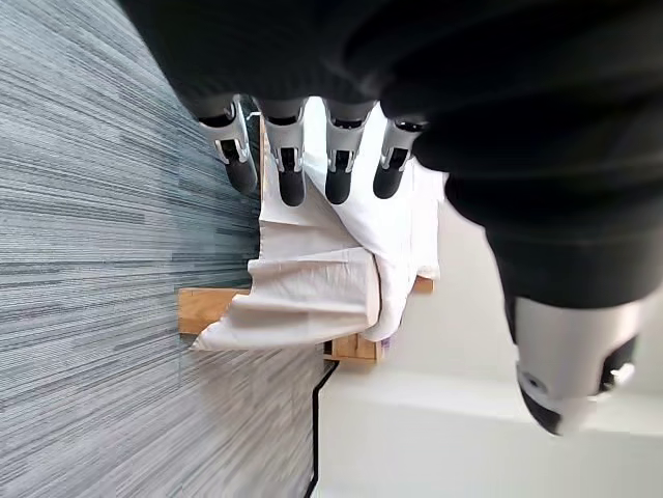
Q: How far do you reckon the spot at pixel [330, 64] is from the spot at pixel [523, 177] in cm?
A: approx. 5 centimetres
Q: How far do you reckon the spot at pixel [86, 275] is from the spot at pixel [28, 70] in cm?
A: approx. 40 centimetres
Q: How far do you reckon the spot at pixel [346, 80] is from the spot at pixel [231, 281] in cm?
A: approx. 120 centimetres
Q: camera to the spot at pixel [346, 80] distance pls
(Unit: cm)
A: approx. 8 centimetres
